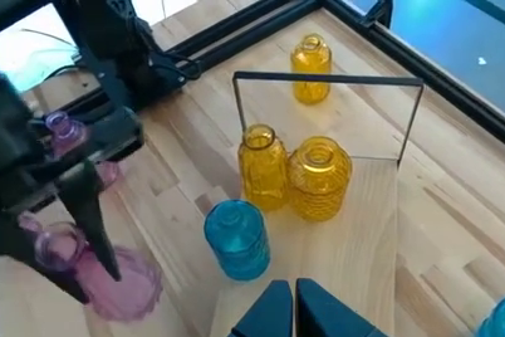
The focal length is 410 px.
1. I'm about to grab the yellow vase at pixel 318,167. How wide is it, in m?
Roughly 0.066 meters.
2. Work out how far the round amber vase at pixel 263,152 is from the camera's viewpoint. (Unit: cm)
Roughly 44.1 centimeters.
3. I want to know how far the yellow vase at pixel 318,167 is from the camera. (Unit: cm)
Roughly 42.5 centimeters.
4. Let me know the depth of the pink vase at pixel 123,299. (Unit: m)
Roughly 0.316 meters.
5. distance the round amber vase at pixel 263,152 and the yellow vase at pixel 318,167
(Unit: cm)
Roughly 6.2 centimeters.
